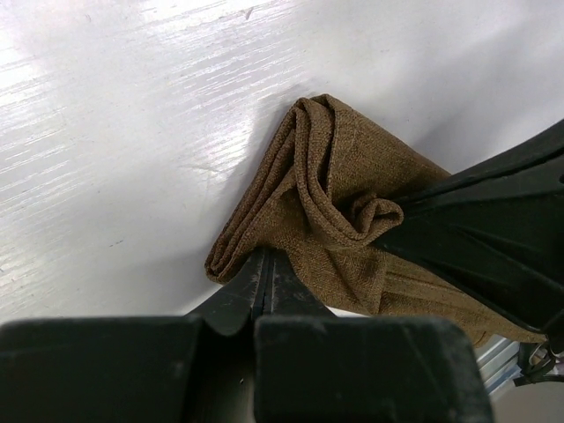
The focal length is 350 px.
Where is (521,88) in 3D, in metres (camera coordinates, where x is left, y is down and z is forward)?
(-0.138, -0.074, 0.198)

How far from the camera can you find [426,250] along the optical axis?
0.455 ft

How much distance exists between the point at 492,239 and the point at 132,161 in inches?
5.15

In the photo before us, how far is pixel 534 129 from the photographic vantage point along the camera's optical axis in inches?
8.64

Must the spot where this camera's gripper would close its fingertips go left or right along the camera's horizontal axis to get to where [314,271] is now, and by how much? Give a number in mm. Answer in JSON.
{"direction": "right", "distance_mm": 19}

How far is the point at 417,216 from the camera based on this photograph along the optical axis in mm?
132

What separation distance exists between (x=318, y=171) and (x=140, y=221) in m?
0.07

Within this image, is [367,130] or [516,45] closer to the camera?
[367,130]

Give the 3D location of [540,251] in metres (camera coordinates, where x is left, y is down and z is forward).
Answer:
(-0.088, 0.012, 0.118)

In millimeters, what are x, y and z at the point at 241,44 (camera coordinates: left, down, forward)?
(15, -60, 120)

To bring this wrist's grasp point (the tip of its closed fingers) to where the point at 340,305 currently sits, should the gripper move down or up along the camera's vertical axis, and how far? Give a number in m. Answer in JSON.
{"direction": "down", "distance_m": 0.026}

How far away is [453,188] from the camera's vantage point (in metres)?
0.13

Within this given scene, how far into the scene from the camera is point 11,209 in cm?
10.7

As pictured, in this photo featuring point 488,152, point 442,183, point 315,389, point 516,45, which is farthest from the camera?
point 488,152

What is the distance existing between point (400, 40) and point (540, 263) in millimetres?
106

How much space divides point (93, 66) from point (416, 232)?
0.13 m

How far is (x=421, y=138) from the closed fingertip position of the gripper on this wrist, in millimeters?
98

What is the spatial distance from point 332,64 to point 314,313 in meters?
0.10

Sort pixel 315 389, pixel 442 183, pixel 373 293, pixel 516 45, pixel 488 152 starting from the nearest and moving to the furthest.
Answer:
pixel 315 389 → pixel 442 183 → pixel 373 293 → pixel 516 45 → pixel 488 152

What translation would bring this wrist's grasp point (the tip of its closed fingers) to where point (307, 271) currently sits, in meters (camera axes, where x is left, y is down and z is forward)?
(-0.016, 0.008, 0.000)

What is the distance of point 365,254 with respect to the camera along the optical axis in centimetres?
15.4

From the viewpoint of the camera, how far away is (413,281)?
171 millimetres

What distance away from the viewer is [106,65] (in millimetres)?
105

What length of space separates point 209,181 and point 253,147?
0.02 meters

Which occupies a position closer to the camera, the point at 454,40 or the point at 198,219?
the point at 198,219

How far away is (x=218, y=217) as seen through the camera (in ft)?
0.46
